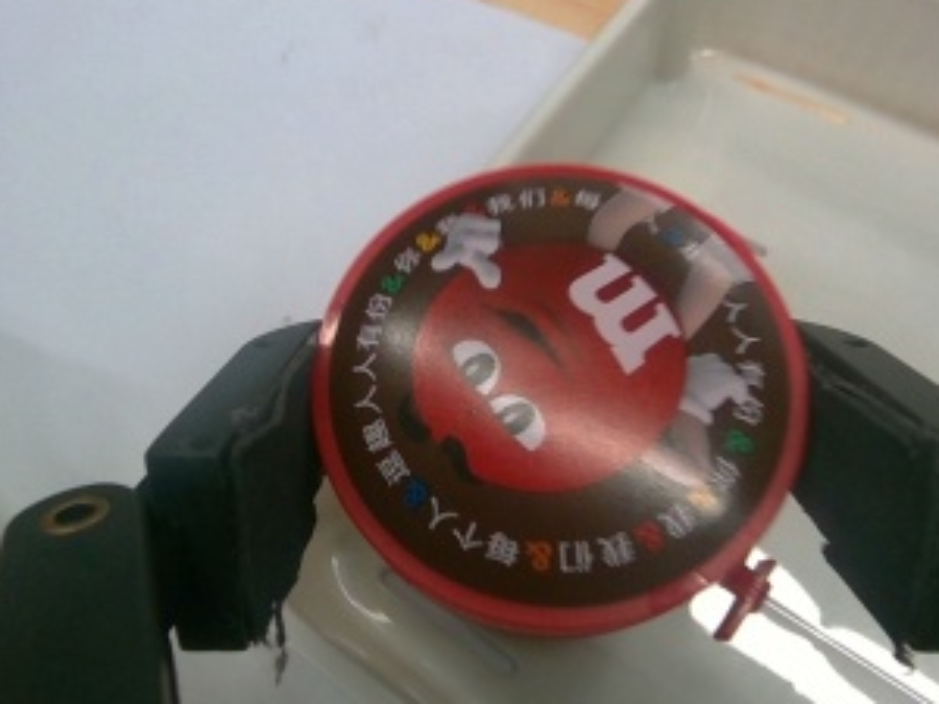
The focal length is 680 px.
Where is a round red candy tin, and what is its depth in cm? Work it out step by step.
Position in the image: (561, 377)
Edges: (343, 505), (771, 291)
Apparent size = √((771 - 343)² + (505 - 291)²) = 479 px
True size ≈ 5.8 cm
Depth = focal length · true size / apparent size = 680 · 5.8 / 479 = 8.2 cm
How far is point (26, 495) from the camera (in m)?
0.167
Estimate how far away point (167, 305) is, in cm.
18.8
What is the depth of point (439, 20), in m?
0.232
